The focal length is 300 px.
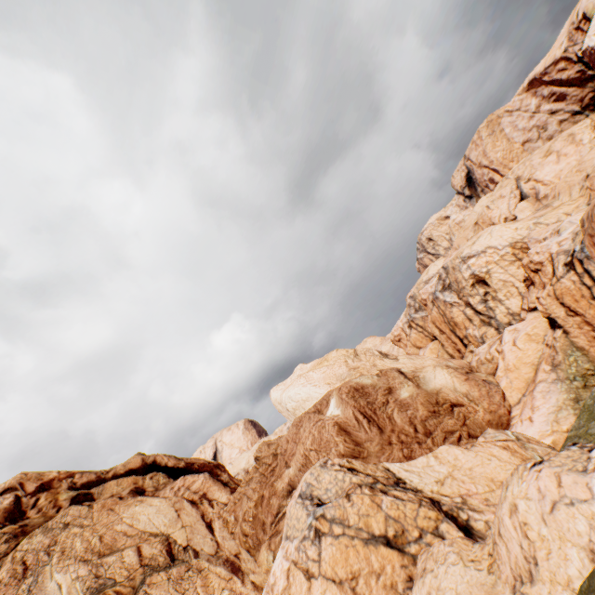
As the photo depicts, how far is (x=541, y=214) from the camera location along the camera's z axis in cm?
3794

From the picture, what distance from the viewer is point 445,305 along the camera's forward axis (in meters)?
45.0

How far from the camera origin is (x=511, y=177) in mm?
51219

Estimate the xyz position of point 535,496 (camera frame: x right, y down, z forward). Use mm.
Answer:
(7891, 6625, 9883)

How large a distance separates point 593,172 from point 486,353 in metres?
21.5

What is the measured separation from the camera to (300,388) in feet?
118

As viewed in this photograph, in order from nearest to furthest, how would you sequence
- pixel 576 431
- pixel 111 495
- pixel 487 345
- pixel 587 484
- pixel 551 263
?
pixel 587 484 < pixel 576 431 < pixel 551 263 < pixel 111 495 < pixel 487 345

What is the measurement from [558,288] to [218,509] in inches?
1248

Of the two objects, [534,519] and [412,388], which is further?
[412,388]

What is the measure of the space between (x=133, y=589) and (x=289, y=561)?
9.36m

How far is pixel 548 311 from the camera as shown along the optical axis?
913 inches

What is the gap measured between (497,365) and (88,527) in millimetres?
36051

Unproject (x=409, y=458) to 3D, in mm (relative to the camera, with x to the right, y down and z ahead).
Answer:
(7908, 11386, 21000)

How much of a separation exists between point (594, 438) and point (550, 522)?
42.7 feet

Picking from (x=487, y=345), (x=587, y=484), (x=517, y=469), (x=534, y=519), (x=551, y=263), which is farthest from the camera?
(x=487, y=345)

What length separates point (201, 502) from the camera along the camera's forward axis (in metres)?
25.1

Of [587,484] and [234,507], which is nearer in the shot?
[587,484]

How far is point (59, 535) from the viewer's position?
63.3 ft

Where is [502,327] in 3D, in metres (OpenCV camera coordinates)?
(26.12, 3.85, 37.91)

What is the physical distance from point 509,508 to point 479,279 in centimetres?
3498

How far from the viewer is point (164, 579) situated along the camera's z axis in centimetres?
1748

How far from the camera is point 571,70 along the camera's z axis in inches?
2282
